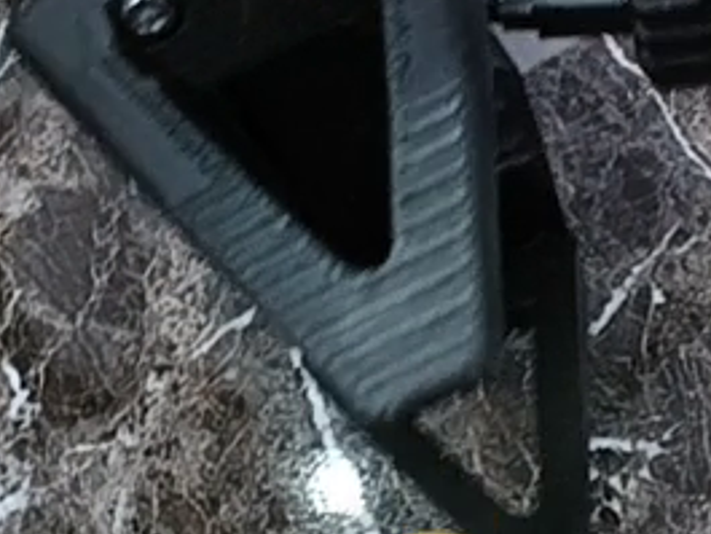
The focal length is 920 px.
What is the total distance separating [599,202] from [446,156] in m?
0.351

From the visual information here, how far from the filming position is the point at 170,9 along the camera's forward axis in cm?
11.5

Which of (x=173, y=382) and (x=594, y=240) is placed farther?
(x=594, y=240)

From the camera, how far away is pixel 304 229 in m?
0.098

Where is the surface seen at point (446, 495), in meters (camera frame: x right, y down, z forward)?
(0.018, 0.044, 0.174)

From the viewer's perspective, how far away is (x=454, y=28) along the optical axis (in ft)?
0.331

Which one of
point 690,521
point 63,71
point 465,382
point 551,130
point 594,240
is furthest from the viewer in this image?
point 551,130

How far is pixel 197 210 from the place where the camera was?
3.99 inches

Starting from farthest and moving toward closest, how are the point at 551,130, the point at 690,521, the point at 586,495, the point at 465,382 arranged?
the point at 551,130, the point at 690,521, the point at 586,495, the point at 465,382

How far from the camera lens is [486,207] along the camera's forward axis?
9.4 centimetres

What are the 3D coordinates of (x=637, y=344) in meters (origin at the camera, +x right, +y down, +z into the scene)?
(0.121, 0.032, 0.381)

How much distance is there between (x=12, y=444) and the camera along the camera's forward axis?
32.7 cm

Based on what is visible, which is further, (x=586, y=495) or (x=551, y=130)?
(x=551, y=130)

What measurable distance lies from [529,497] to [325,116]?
0.244 m

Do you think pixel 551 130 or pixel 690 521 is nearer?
pixel 690 521

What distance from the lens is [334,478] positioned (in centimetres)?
33.2

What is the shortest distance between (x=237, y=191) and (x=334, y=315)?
0.74 inches

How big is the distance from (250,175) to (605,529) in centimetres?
27.1

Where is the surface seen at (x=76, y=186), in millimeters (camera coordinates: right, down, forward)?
(-127, -38, 407)

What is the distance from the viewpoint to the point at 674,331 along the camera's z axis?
0.388 meters

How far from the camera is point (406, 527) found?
12.68 inches
